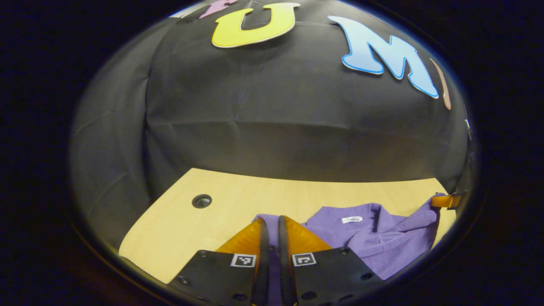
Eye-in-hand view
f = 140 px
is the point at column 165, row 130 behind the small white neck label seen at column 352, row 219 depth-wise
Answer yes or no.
yes
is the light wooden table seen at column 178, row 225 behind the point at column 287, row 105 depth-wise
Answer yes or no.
no
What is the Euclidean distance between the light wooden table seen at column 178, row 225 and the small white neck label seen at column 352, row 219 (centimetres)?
roughly 42.4 cm
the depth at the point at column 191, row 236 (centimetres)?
roughly 21.0 cm
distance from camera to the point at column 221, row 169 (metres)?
roughly 0.501 m
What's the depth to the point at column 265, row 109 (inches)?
roughly 14.1 in
